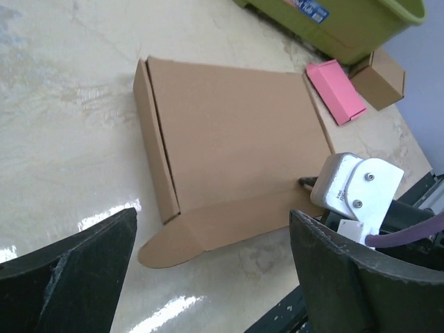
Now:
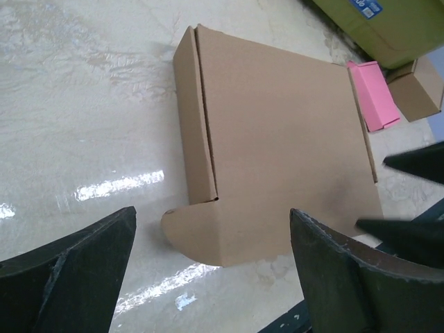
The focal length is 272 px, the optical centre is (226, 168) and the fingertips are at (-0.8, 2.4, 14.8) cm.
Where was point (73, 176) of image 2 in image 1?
[57, 202]
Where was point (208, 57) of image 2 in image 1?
[160, 85]
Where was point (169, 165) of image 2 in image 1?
[142, 182]
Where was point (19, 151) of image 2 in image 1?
[5, 186]
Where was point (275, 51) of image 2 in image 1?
[226, 70]
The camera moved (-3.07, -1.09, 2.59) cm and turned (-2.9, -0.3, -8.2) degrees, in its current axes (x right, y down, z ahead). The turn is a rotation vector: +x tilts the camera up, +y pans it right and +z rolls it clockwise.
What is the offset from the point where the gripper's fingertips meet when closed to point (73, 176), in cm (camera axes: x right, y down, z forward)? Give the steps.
Same point in image 1: (57, 202)
Lens distortion: small
Corrected for the turn = (57, 202) rotated by (2.9, 0.3, 8.2) degrees = (57, 164)
Shift in x = 57 - 73 = -16 px
Pixels from centre = 57 - 226 = -169 px
Depth = (focal length × move right - pixels from centre × move ahead) / shift = (272 × (-3.07) - (-169) × 2.59) / (-16) = (-835.04 - (-437.71)) / (-16) = -397.33 / (-16) = 24.8 cm
Right of the camera ≈ -14.2 cm
Down from the camera ≈ 0.7 cm
Offset = (right, down, depth) - fingertips = (-14.2, 0.7, 24.8) - (-0.8, 2.4, 14.8) = (-13.4, -1.7, 10.0) cm
Between the fingers? no
